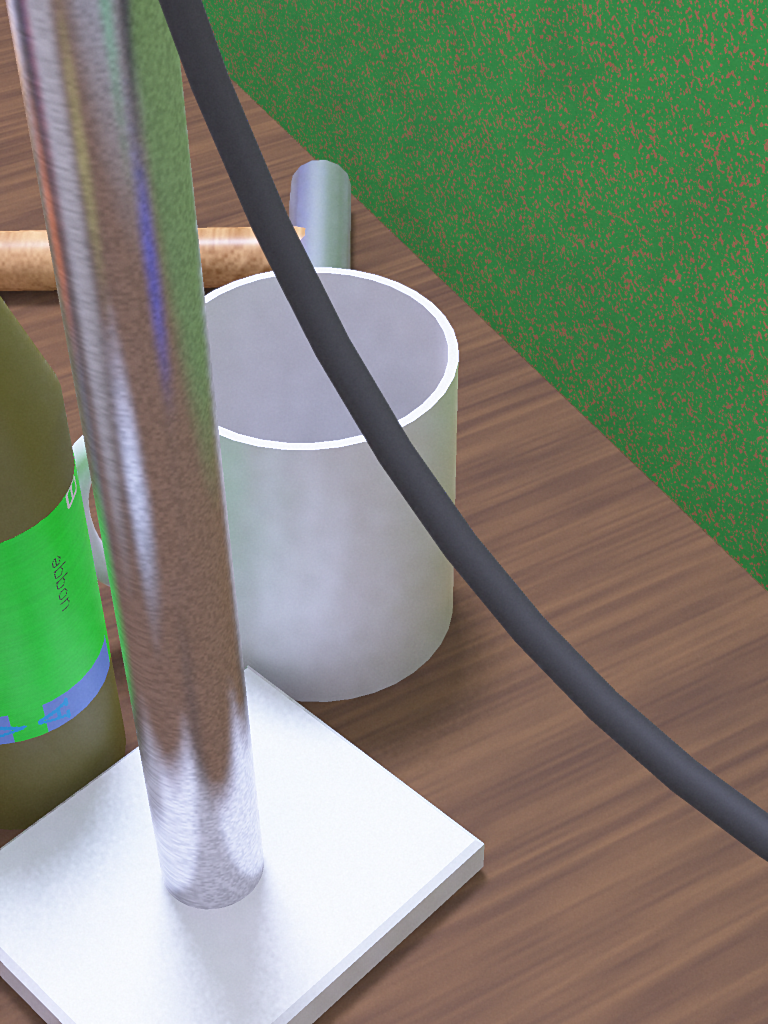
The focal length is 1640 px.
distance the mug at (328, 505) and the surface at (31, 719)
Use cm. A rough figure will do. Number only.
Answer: 10
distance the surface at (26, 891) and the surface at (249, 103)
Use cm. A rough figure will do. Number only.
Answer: 47
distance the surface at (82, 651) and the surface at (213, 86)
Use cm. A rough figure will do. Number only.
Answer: 23
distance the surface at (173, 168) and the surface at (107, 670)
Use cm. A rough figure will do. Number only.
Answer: 22
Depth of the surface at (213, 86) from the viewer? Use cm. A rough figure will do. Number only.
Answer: 27
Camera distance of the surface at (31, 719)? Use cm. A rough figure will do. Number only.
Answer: 46
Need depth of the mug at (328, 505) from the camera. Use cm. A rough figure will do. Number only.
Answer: 47
